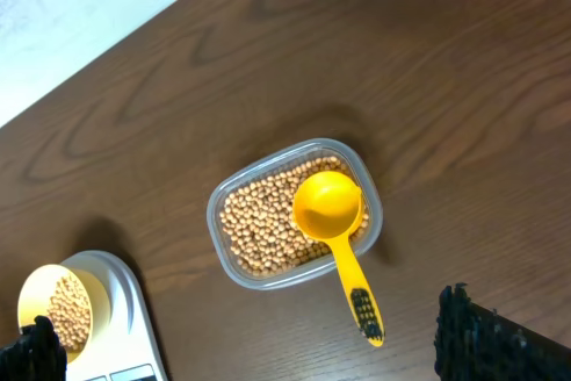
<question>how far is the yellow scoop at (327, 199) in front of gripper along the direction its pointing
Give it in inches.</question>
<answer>Still 10.3 in.</answer>
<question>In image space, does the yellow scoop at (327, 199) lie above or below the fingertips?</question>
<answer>In the image, the yellow scoop at (327, 199) is above the fingertips.</answer>
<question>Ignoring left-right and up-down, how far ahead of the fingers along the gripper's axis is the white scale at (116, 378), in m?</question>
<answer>Around 0.269 m forward.</answer>
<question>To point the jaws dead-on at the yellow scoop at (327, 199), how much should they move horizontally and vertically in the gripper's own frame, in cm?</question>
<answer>It's 8.7 cm right and 7.2 cm down in the gripper's frame.</answer>
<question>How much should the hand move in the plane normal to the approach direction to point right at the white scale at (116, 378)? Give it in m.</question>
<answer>The in-plane displacement from the gripper axis to the white scale at (116, 378) amounts to 0.152 m left and 0.323 m down.</answer>
